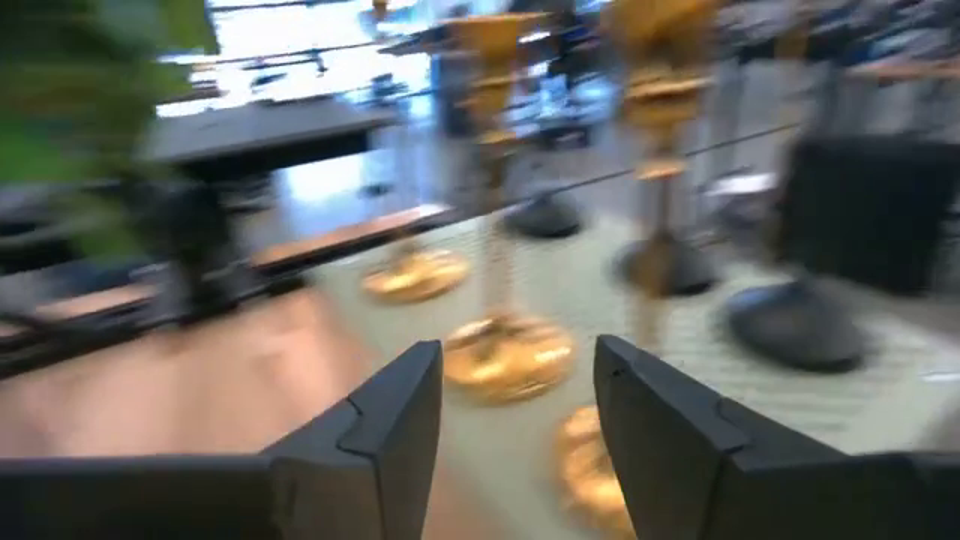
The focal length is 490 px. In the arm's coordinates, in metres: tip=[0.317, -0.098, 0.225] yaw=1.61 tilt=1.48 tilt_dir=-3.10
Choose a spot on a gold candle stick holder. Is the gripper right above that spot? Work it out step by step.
Gold candle stick holder: at (507, 351)
Spot straight below the gripper: below the image
Gap right in the image ≈ -0.001 m
Gap up in the image ≈ 0.106 m
Image right, in the arm's axes = (cos(yaw), sin(yaw)) = (cos(1.61), sin(1.61)) = (-0.039, 0.999)
Image up, in the arm's axes = (-sin(yaw), cos(yaw)) = (-0.999, -0.039)
Move = gap right * image right + gap up * image up = -0.001 * (-0.039, 0.999) + 0.106 * (-0.999, -0.039) = (-0.106, -0.005) m
New position = tip + move = (0.317, -0.098) + (-0.106, -0.005) = (0.211, -0.103) m
Length of the move = sqrt((-0.106)^2 + (-0.005)^2) = 0.106 m
Lined up (within 0.02 m)? 0.106 >= 0.02, so no
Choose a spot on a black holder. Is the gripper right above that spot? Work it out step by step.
Black holder: at (788, 323)
Spot straight below the gripper: below the image
Gap right in the image ≈ 0.134 m
Gap up in the image ≈ 0.108 m
Image right, in the arm's axes = (cos(yaw), sin(yaw)) = (cos(1.61), sin(1.61)) = (-0.039, 0.999)
Image up, in the arm's axes = (-sin(yaw), cos(yaw)) = (-0.999, -0.039)
Move = gap right * image right + gap up * image up = 0.134 * (-0.039, 0.999) + 0.108 * (-0.999, -0.039) = (-0.113, 0.130) m
New position = tip + move = (0.317, -0.098) + (-0.113, 0.130) = (0.204, 0.032) m
Length of the move = sqrt((-0.113)^2 + 0.130^2) = 0.172 m
Lined up (within 0.02 m)? 0.172 >= 0.02, so no
